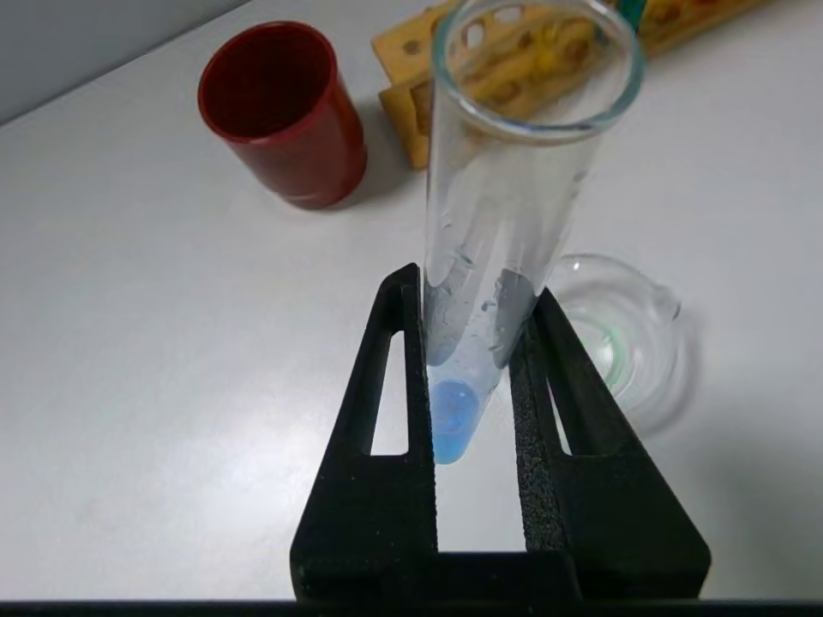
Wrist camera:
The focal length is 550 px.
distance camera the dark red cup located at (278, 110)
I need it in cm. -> roughly 36.6 centimeters
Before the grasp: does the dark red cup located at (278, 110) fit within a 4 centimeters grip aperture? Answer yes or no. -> no
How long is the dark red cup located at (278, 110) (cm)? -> roughly 11.2 centimeters
